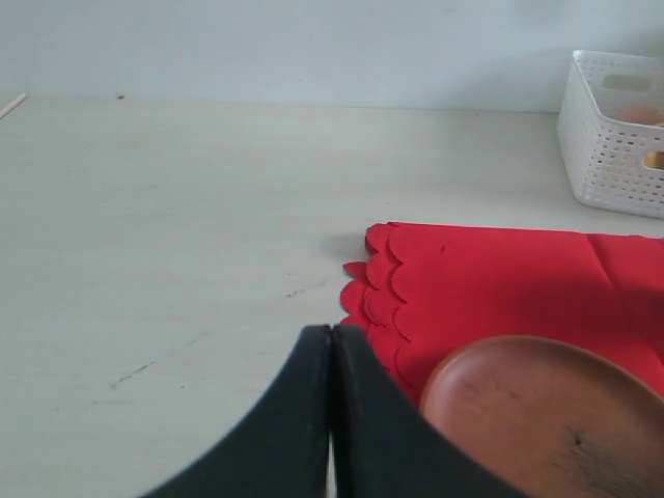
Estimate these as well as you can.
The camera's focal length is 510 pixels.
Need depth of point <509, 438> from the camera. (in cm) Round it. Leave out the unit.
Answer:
27
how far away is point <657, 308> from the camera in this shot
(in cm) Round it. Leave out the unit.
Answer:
37
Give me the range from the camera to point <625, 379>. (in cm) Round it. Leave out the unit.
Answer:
29
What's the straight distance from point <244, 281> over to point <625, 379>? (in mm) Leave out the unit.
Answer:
249
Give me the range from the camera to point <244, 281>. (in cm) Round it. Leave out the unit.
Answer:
38
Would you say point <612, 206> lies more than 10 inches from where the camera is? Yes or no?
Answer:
Yes
